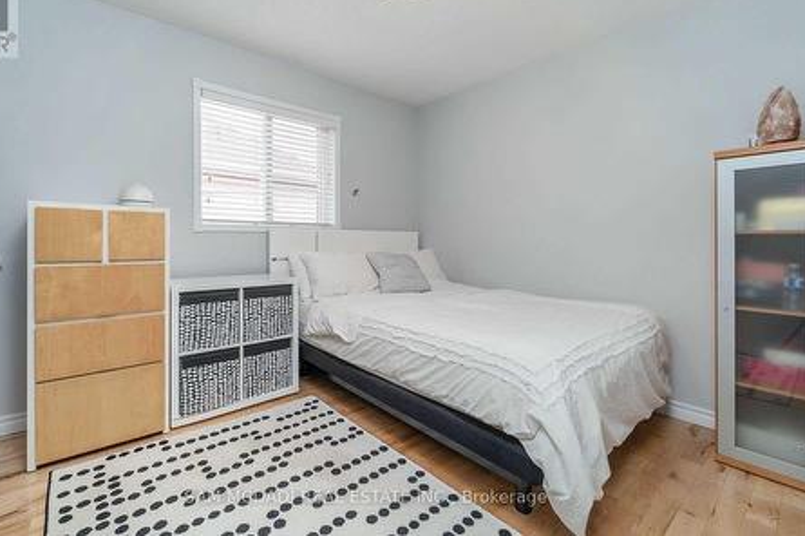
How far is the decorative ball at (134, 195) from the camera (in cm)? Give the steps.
Opposite edges: (119, 196), (155, 196)
Actual size ≈ 21.8 cm
Size in the image = 155 − 119 = 36 px
Focal length ≈ 370 px
Depth = focal length × actual size / size in the image = 370 × 21.8 / 36 = 224.1 cm
